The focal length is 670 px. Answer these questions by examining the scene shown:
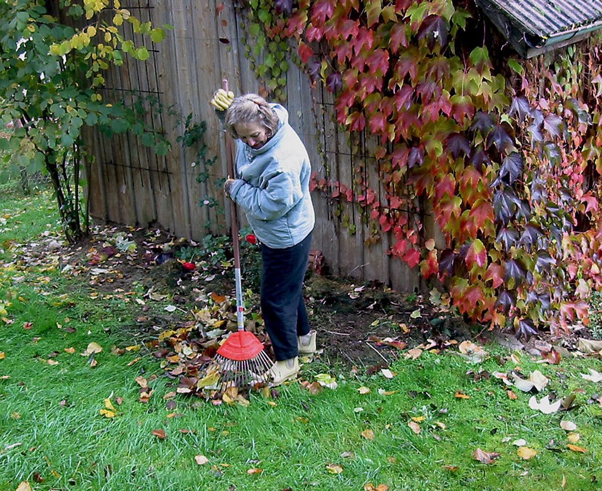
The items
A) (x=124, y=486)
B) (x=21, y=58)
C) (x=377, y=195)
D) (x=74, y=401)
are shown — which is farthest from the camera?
(x=21, y=58)

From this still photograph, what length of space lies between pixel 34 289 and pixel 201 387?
2.27 meters

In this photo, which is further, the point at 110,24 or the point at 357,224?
the point at 110,24

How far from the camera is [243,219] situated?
575 centimetres

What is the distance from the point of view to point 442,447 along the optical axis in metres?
3.22

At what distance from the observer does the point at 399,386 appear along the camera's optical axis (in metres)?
3.78

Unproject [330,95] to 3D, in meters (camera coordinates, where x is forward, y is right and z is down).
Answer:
(4.78, 0.21, -1.08)

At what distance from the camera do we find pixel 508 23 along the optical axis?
3.52 meters

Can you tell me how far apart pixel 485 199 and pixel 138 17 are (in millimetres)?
3742

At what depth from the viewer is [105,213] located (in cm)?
717

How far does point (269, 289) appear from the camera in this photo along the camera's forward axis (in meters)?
3.74

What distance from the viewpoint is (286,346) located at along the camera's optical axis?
151 inches

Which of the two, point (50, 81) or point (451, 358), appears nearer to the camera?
point (451, 358)

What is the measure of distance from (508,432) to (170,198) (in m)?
4.07

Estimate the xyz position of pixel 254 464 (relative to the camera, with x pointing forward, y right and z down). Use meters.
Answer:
(3.18, -0.22, 1.05)

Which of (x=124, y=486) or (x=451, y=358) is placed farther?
(x=451, y=358)

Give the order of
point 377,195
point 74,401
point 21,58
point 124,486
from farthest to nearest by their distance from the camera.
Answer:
point 21,58, point 377,195, point 74,401, point 124,486

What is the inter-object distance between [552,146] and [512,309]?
3.39 ft

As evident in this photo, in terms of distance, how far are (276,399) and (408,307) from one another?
4.30 ft

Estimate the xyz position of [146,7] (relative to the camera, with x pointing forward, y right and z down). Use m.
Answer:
(5.91, -1.37, -2.11)

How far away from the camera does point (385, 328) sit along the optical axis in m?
4.40

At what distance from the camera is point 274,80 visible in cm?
505

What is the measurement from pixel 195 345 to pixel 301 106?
196cm
